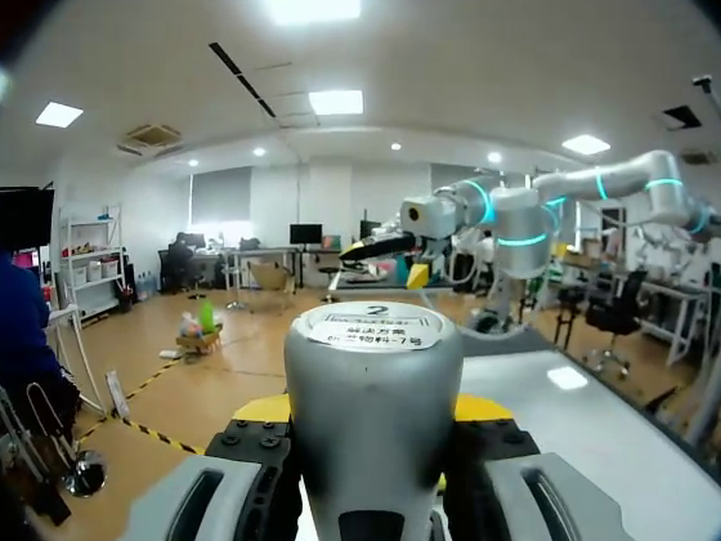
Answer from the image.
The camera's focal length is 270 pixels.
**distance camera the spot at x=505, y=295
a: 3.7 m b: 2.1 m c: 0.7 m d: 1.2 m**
b

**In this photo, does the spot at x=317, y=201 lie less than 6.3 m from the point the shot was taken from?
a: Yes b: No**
a

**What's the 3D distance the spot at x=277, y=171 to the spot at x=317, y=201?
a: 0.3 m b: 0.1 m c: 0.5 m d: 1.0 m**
d

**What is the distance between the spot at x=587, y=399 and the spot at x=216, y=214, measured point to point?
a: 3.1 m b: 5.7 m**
b

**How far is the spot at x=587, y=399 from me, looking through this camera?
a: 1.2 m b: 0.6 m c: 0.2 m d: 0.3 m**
d

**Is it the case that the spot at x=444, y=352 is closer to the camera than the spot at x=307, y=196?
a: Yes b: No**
a

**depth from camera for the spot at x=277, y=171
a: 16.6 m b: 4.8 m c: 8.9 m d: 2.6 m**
b

